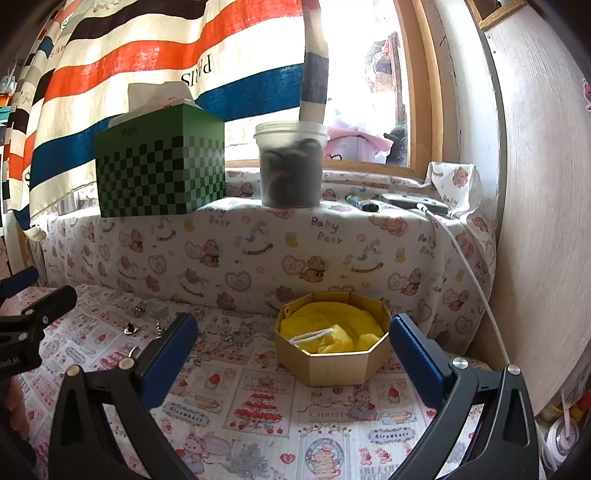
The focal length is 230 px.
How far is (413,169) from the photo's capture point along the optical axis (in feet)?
1.209

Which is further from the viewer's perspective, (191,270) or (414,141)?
(414,141)

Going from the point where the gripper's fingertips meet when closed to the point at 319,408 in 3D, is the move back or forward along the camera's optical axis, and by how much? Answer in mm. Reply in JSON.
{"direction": "forward", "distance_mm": 31}

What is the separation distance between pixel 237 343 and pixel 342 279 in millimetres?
150

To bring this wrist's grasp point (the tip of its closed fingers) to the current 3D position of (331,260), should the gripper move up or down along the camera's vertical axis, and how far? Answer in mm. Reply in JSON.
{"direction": "up", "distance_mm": 24}

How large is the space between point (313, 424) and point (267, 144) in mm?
289

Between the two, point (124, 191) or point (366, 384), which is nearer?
point (366, 384)

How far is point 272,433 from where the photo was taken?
0.446 feet

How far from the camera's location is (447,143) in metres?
0.299

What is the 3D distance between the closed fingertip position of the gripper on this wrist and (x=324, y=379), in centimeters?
9.6

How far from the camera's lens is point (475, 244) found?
23.3cm

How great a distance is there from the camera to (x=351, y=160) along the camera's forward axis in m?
0.384

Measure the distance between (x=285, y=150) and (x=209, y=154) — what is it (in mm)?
116

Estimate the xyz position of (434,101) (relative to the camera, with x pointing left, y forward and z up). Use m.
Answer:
(-0.265, 0.297, 0.279)

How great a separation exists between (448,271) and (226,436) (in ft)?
1.018

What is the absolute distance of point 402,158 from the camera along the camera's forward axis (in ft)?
1.260

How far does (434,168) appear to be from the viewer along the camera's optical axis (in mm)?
311

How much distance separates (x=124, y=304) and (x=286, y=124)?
352 millimetres

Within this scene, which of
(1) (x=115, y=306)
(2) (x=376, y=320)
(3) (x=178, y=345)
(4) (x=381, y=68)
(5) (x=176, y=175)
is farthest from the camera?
(4) (x=381, y=68)

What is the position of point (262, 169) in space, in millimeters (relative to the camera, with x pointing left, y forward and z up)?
(40, 269, 100)

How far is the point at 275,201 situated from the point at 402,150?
0.293 metres

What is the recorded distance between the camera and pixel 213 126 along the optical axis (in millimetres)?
278

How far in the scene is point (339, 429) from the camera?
13.8 centimetres

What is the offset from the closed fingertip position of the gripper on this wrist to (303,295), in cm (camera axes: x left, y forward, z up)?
(-1.1, 15.8, -2.2)

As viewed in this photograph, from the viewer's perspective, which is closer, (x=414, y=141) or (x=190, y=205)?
(x=190, y=205)

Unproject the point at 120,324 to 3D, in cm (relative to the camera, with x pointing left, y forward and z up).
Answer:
(24.4, 23.7, -10.5)

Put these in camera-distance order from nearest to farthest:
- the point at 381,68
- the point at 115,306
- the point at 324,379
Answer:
the point at 324,379 < the point at 115,306 < the point at 381,68
